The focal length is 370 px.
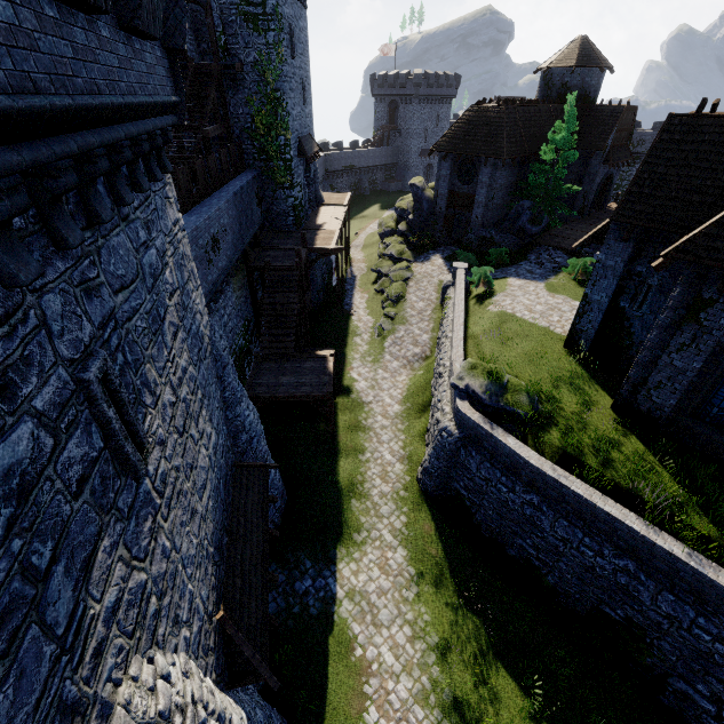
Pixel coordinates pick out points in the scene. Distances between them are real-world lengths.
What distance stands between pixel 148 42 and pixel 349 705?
16.6m

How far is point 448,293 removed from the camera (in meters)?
25.1

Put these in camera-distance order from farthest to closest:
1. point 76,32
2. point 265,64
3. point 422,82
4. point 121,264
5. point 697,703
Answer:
point 422,82 > point 265,64 > point 697,703 > point 121,264 > point 76,32

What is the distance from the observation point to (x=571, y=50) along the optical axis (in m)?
32.4

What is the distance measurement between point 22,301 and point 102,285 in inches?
62.5

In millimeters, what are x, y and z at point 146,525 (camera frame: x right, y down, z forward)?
(-3133, 2382, 5333)

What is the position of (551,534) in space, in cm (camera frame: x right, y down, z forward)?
(602, 548, 1159)

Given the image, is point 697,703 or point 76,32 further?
point 697,703

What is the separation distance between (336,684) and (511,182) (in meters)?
33.7

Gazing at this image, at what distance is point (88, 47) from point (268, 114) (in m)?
22.0

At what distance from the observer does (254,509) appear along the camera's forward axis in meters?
10.9

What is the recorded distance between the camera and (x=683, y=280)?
10795 mm

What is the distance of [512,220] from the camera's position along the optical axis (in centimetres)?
2905

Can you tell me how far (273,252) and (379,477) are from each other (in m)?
15.2

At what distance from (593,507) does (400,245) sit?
27.2m

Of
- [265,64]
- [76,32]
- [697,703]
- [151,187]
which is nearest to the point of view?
[76,32]

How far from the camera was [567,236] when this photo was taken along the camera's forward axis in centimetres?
3113

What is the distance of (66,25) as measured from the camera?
3802 millimetres

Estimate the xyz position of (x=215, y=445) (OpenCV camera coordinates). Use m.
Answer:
(-3.94, 2.25, 9.85)

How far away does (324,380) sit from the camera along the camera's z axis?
17.5 metres

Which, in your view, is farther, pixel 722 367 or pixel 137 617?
pixel 722 367

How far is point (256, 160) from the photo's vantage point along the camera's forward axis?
2429 centimetres

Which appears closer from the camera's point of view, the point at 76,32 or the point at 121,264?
the point at 76,32
